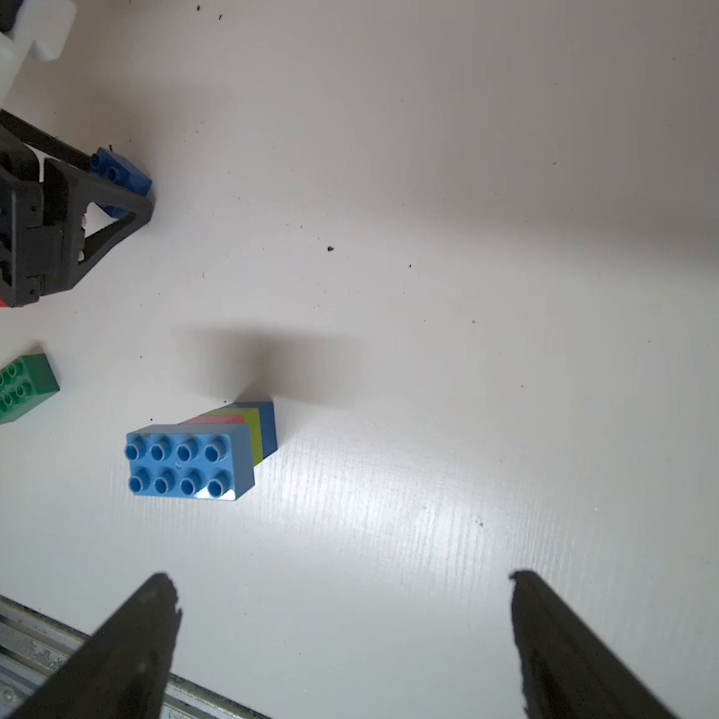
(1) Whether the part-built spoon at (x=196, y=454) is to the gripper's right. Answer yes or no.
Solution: no
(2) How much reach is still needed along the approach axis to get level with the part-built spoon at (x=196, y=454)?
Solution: 4.1 inches
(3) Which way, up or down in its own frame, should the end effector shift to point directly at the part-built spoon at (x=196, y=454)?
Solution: down
